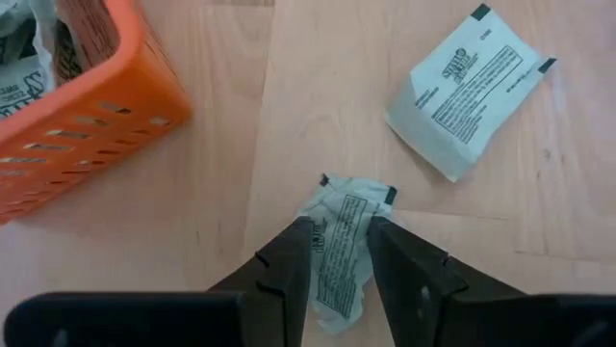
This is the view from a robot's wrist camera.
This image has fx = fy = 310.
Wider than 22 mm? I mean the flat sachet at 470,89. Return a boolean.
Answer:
True
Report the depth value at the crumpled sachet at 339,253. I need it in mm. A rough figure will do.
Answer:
102 mm.
